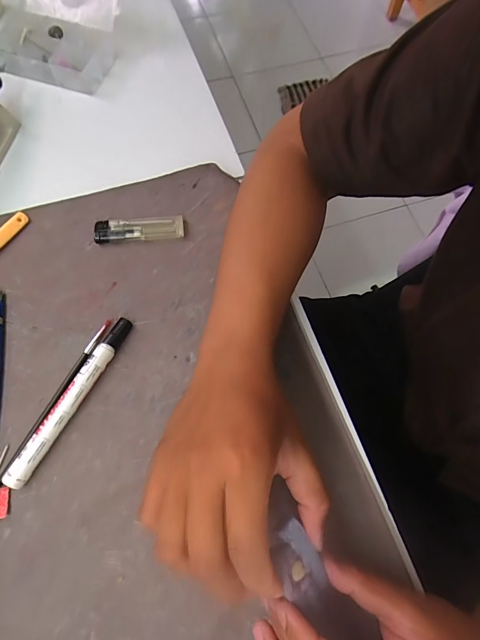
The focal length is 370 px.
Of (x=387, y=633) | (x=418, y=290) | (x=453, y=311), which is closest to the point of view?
(x=387, y=633)

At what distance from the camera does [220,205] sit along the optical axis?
0.362m

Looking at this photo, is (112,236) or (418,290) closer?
(112,236)

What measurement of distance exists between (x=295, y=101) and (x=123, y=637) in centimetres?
166.7

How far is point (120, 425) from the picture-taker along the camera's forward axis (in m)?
0.290

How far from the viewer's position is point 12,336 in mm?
312

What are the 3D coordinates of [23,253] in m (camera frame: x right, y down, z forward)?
(-0.199, -0.061, 0.339)

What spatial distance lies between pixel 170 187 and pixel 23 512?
1.004 ft

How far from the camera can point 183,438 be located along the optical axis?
212mm

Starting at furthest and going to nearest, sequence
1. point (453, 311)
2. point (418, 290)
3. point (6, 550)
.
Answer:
point (418, 290), point (453, 311), point (6, 550)

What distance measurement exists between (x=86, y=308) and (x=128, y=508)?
0.544 ft

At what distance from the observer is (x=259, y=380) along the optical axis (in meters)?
0.233

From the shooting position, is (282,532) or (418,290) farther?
(418,290)

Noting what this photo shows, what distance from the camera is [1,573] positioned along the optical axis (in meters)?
0.254

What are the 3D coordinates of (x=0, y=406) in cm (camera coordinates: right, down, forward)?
(-18.7, 6.7, 28.8)

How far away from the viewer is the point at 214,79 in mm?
1438

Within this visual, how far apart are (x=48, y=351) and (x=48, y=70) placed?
0.313 m

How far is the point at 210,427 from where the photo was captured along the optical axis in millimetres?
204

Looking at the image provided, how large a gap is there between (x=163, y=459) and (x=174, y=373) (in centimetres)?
9.7

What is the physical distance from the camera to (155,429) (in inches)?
11.39

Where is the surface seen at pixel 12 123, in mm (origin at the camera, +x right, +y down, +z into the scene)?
(-238, -205, 384)

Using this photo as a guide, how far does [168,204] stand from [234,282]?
14.3cm
